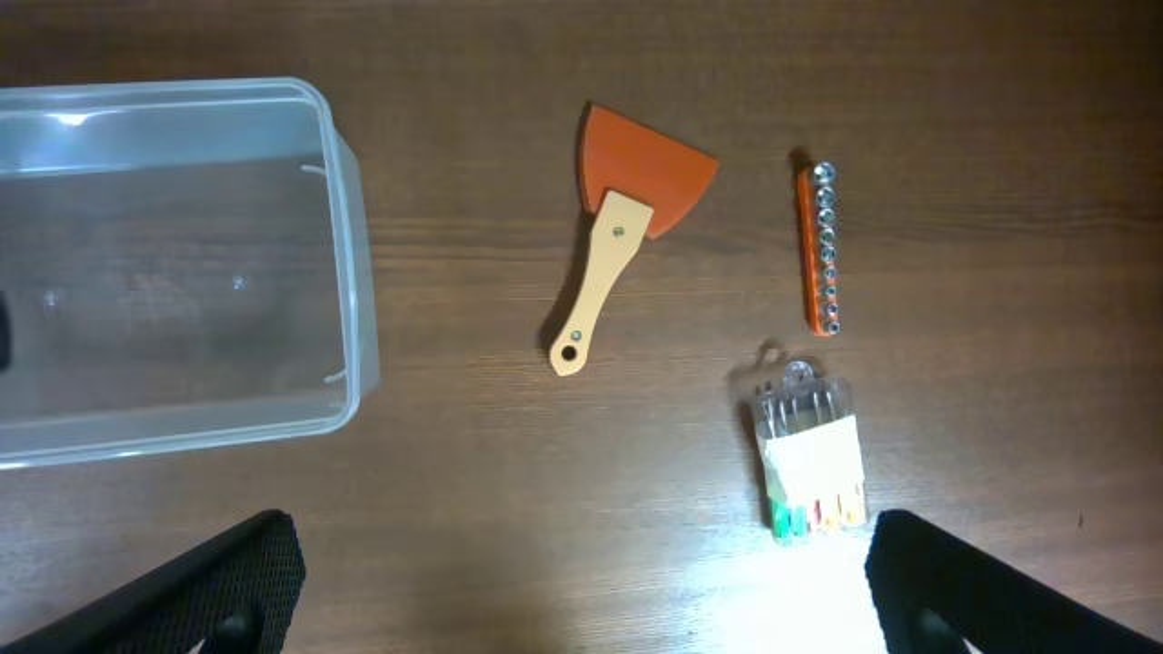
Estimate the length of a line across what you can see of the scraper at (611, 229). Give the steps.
Physical size ≈ 17.4 cm
Opposite edges: (551, 358), (656, 133)
Size in the image = sqrt((656 - 551)^2 + (358 - 133)^2) = 248 px
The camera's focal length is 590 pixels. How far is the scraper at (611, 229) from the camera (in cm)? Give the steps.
Distance from the camera = focal length * physical size / size in the image = 590 * 17.4 / 248 = 41.4 cm
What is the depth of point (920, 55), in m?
0.438
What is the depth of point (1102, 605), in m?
0.460
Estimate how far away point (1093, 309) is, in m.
0.454
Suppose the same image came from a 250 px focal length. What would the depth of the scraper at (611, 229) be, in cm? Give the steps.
Distance from the camera = focal length * physical size / size in the image = 250 * 17.4 / 248 = 17.5 cm
